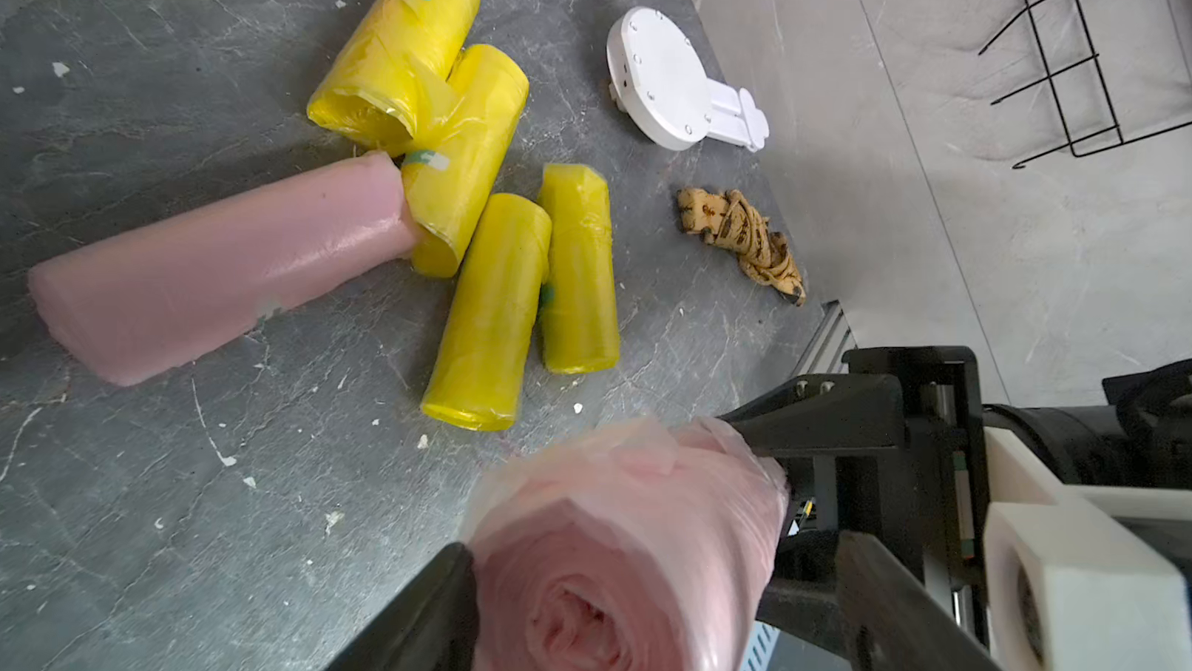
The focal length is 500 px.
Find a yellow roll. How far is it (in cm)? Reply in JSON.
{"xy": [476, 380], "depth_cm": 27.0}
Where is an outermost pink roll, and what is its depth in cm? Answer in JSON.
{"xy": [155, 294], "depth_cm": 18.6}
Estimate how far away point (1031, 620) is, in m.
0.09
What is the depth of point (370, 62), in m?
0.26
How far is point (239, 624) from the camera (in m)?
0.21
